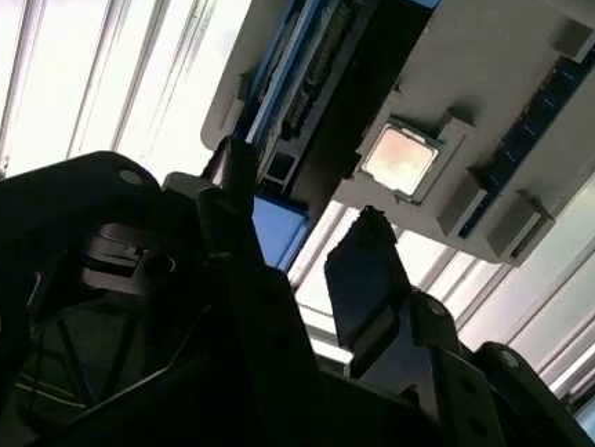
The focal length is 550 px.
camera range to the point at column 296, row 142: 0.15 meters
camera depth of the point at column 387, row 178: 0.31 meters
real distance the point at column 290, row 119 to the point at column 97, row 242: 0.07 meters
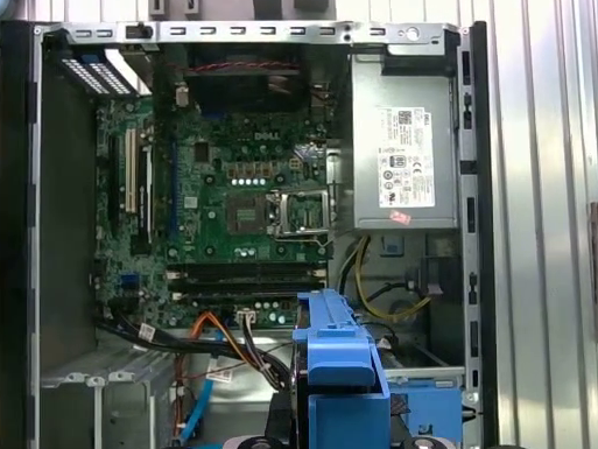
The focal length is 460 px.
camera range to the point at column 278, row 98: 0.41 meters
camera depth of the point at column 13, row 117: 0.33 meters
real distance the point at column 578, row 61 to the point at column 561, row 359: 0.34 meters
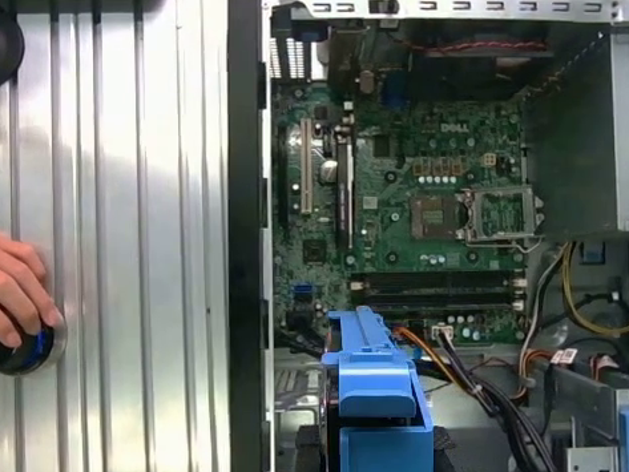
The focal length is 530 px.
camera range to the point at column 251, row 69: 0.34 meters
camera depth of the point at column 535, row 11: 0.34 meters
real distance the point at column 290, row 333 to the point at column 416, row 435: 0.35 meters
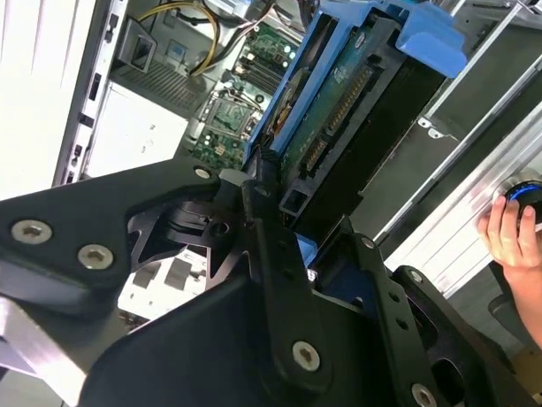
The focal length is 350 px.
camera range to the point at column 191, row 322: 0.07 meters
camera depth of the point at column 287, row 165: 0.14 meters
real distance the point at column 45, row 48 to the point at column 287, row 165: 0.27 meters
